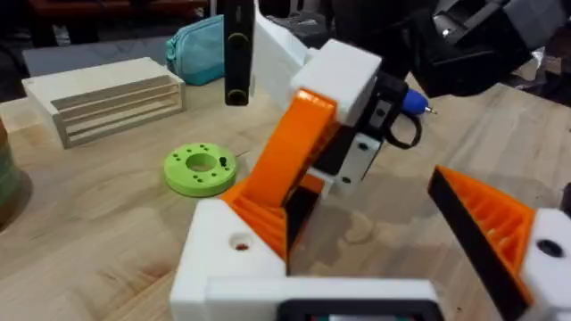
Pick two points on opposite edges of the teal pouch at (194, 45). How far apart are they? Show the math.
Physical size ≈ 10.9 cm
Edge pixels: (194, 23), (194, 85)
Apparent size = 85 - 23 = 62 px
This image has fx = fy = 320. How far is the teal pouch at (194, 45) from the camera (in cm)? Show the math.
Distance from the camera = focal length * physical size / apparent size = 320 * 10.9 / 62 = 56.3 cm
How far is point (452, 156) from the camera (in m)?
0.534
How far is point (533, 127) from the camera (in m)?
0.656
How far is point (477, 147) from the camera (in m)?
0.565
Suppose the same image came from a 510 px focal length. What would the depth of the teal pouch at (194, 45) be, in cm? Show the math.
Distance from the camera = focal length * physical size / apparent size = 510 * 10.9 / 62 = 89.7 cm
